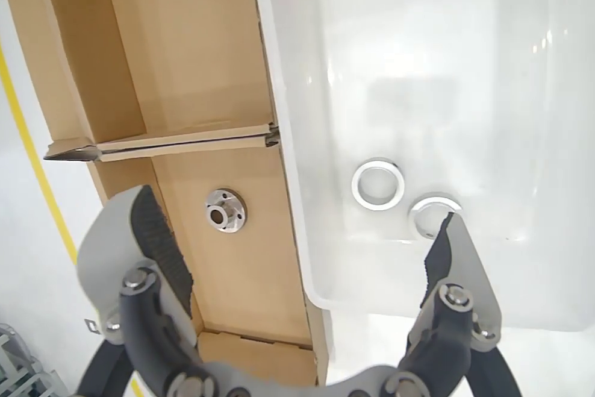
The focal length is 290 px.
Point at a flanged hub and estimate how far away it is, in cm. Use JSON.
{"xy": [226, 209], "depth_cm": 33.6}
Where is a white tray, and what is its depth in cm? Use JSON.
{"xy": [465, 59], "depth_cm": 22.2}
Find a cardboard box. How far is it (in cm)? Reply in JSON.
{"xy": [121, 59], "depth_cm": 32.8}
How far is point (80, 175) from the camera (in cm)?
147.6
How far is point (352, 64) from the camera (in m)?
0.25
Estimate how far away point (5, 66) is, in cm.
137.3
